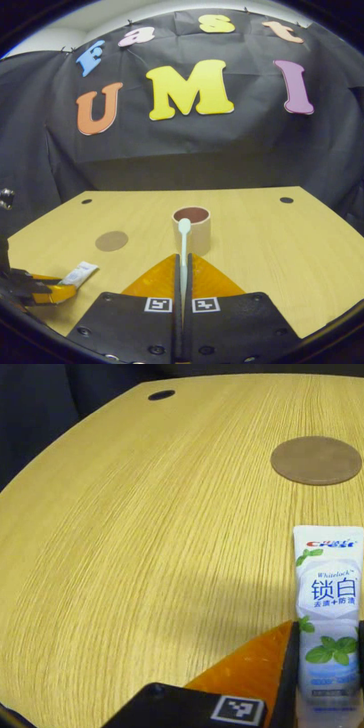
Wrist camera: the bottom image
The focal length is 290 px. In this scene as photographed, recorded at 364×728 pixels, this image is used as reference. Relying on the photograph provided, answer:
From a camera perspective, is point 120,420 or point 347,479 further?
point 120,420

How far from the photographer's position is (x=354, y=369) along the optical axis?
1.243 ft

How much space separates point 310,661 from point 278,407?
38.8cm

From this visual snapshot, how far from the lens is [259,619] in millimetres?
164

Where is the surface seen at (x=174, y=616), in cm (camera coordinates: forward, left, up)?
(18.5, 0.9, -5.1)

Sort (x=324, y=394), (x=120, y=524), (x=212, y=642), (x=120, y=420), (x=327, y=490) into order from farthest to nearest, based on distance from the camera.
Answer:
(x=120, y=420) → (x=324, y=394) → (x=120, y=524) → (x=327, y=490) → (x=212, y=642)

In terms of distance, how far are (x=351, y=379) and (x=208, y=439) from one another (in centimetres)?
35.8

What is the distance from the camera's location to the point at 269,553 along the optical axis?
0.193 meters

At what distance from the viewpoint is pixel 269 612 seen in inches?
6.49

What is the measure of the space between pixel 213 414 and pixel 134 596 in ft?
1.046

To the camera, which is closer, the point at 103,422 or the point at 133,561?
the point at 133,561

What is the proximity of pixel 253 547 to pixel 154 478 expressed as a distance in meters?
0.149

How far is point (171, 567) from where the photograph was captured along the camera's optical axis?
21.1 centimetres

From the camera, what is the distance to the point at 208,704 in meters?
0.078

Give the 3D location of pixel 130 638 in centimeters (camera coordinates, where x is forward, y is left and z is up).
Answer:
(18.3, 4.1, -6.8)

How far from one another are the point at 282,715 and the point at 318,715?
0.044 m

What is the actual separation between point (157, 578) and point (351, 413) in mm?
354

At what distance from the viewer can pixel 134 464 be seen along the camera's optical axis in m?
0.330

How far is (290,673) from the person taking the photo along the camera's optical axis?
0.321 feet

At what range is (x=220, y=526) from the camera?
22.5 cm

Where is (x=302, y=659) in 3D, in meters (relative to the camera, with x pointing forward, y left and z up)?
(0.113, -0.048, -0.060)

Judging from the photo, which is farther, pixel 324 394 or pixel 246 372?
pixel 246 372

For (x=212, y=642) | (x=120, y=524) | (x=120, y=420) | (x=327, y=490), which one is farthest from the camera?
(x=120, y=420)
